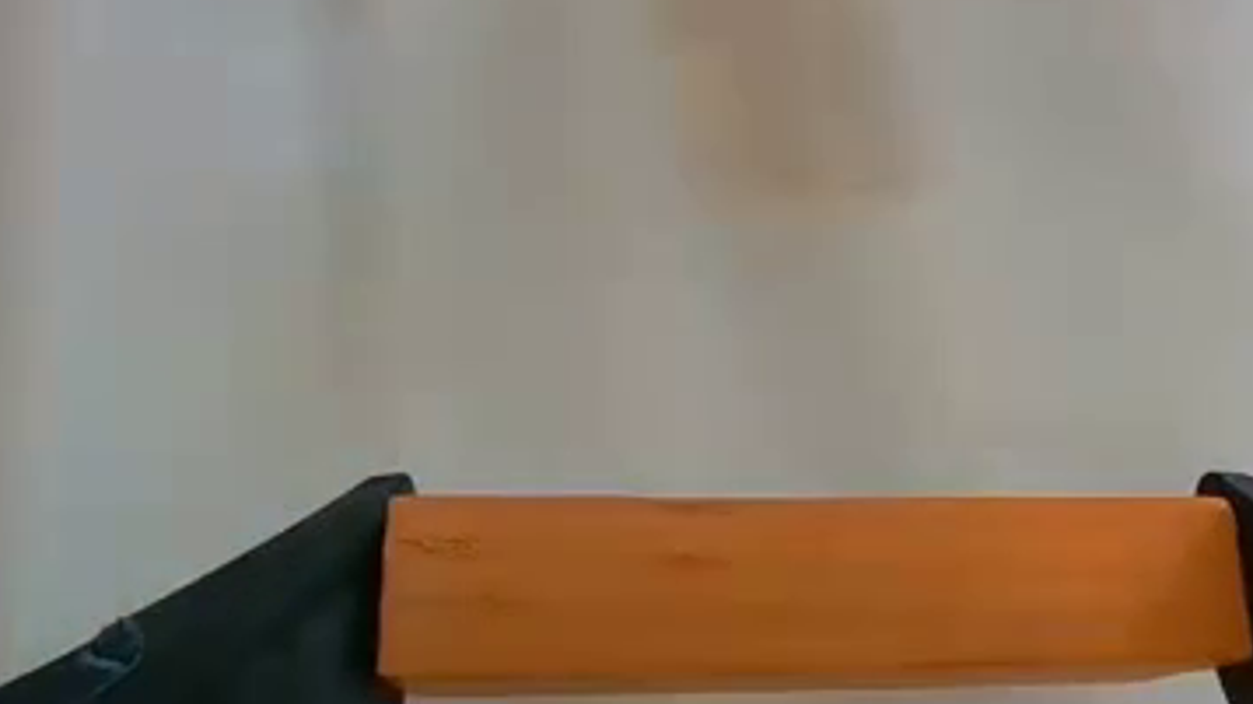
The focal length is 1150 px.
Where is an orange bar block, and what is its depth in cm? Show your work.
Location: (810, 590)
Edges: (383, 595), (1244, 595)
Apparent size = 1244 - 383 = 861 px
Real size ~ 7.1 cm
Distance from the camera = focal length * real size / apparent size = 1150 * 7.1 / 861 = 9.5 cm
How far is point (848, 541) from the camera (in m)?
0.091
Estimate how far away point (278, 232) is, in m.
0.153
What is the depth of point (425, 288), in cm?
15.4
